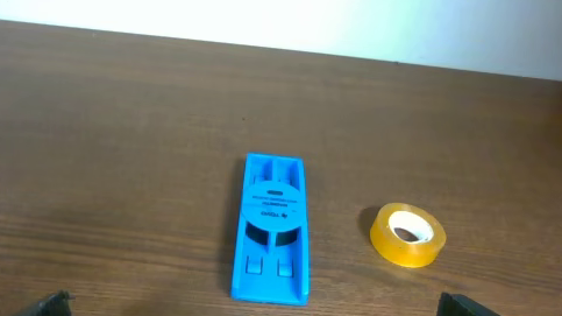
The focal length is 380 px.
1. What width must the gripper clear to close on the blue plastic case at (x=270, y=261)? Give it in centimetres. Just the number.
5.2
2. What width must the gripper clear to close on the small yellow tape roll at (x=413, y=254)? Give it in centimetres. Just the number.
5.3
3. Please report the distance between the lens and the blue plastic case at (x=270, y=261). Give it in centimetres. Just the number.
27.6
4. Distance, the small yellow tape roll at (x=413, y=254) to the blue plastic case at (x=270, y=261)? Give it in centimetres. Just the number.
11.2
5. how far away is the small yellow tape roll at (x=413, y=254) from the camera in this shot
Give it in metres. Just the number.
0.290
